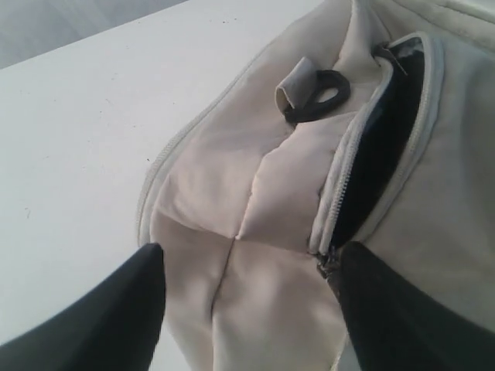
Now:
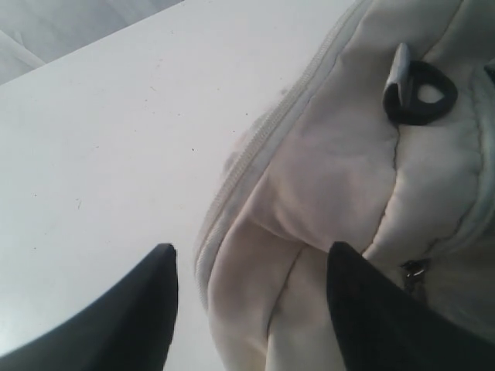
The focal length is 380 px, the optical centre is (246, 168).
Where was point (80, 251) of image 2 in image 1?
[29, 260]
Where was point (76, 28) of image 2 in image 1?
[27, 38]
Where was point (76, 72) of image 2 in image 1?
[27, 82]
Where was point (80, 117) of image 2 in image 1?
[29, 126]
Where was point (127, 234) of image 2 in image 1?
[79, 242]
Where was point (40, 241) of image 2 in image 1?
out of view
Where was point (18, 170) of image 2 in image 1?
out of view
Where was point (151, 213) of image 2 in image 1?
[104, 221]
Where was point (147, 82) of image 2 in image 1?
[101, 94]
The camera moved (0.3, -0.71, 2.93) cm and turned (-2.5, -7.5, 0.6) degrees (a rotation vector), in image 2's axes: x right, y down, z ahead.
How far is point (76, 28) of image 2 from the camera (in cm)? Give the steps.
Match in image 1: (27, 38)
Lens distortion: small
Corrected for the turn = (27, 38) rotated by (2.5, 7.5, -0.6) degrees = (85, 30)
Shift in x = 85 - 76 = 9 px, too small to triangulate
Depth by eye ~ 69.3 cm
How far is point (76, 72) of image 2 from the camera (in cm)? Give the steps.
Match in image 1: (27, 82)
Lens distortion: small
Corrected for the turn = (27, 82) rotated by (2.5, 7.5, -0.6) degrees = (86, 72)
Shift in x = 86 - 76 = 10 px
Pixels from centre = 86 - 246 = -160 px
Depth = (focal length * move right - pixels from centre * move ahead) / shift = (380 * 0.3 - (-160) * 2.93) / 10 = (114 - (-468.8)) / 10 = 582.8 / 10 = 58.3 cm
